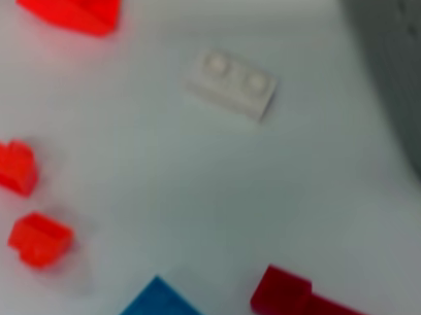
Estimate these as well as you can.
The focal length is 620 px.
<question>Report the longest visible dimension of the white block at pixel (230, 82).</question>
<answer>Best guess, 1.2 in.</answer>
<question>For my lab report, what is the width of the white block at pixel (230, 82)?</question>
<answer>Approximately 0.8 in.</answer>
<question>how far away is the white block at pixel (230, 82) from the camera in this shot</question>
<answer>It's 9.1 in away.</answer>
